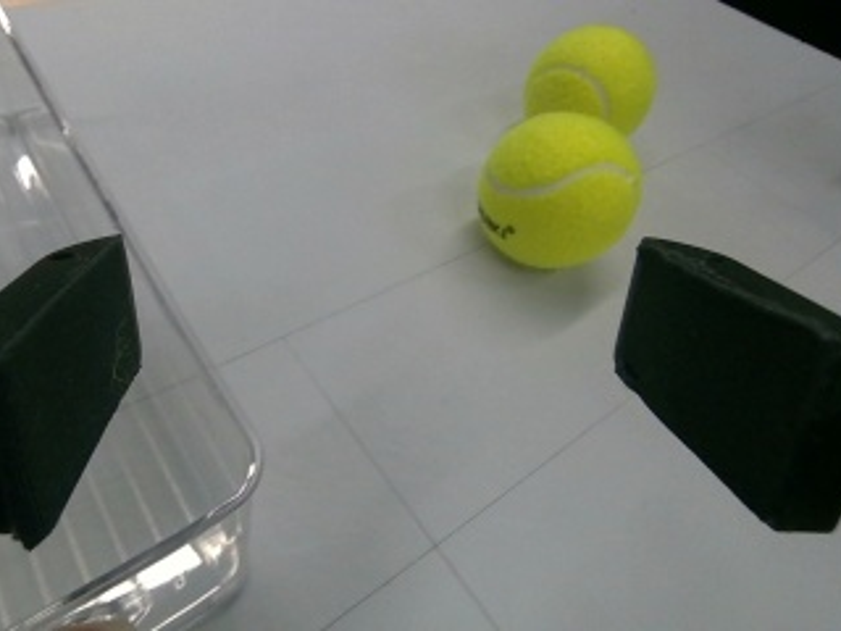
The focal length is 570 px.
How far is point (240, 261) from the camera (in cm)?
23.8
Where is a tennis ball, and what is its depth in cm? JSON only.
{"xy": [561, 177], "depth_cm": 21.8}
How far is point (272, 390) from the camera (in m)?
0.201
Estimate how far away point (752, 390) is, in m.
0.072
